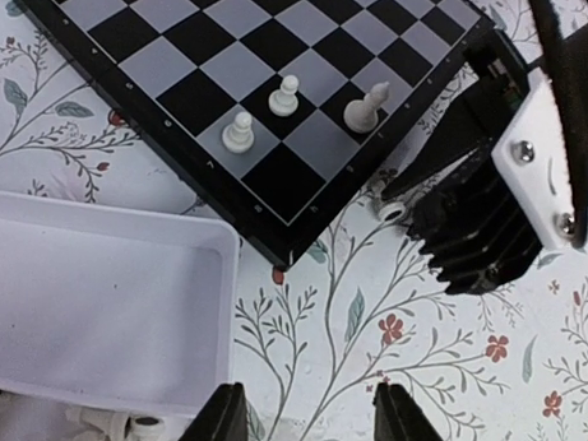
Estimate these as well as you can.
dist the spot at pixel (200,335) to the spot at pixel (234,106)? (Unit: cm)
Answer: 11.8 centimeters
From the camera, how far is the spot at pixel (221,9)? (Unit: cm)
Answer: 24.2 centimeters
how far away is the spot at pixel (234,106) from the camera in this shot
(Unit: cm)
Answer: 22.3 centimeters
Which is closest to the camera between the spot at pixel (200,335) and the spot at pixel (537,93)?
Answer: The spot at pixel (537,93)
